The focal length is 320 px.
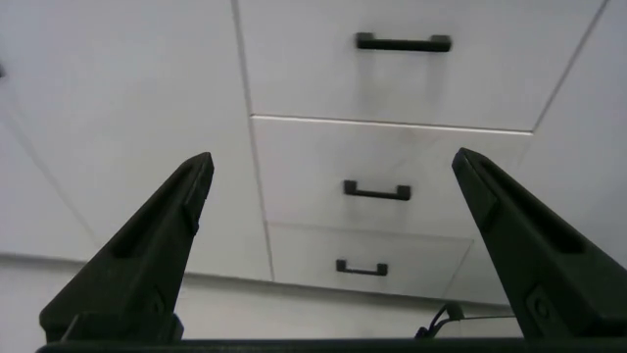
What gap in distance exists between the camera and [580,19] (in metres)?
0.332

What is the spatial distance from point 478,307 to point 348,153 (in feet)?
1.719

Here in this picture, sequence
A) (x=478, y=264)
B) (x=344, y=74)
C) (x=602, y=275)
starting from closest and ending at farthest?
(x=602, y=275) → (x=344, y=74) → (x=478, y=264)

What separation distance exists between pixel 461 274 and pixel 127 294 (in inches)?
26.47

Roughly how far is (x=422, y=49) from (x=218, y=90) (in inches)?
9.98

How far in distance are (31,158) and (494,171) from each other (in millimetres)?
677

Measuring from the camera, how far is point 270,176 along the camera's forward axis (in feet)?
1.661

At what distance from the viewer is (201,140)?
18.63 inches

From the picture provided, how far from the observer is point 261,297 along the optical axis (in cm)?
76.1

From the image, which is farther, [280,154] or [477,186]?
[280,154]

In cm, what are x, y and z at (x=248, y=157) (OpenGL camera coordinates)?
(-9.7, 3.7, -48.5)

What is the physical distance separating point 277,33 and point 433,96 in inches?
8.00

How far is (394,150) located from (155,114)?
0.342 m

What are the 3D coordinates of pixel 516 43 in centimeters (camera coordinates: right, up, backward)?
(22.6, 15.3, -35.1)

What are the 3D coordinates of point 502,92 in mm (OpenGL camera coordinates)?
(231, 108, -387)

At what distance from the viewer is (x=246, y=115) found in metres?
0.439

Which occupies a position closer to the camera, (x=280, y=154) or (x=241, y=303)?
(x=280, y=154)

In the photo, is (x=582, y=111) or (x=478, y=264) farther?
(x=478, y=264)

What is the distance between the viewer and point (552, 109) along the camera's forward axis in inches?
15.56

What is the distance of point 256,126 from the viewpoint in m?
0.449

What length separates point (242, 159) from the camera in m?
0.489

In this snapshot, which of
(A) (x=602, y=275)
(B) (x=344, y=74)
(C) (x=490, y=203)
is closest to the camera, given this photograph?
(A) (x=602, y=275)

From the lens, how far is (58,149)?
512 mm
